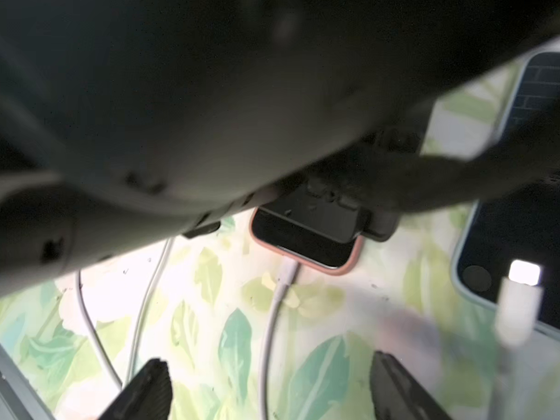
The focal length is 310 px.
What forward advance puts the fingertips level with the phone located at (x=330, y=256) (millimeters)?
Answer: 91 mm
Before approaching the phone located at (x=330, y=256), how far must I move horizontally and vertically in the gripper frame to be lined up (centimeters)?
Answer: right: 4.0 cm / down: 3.0 cm
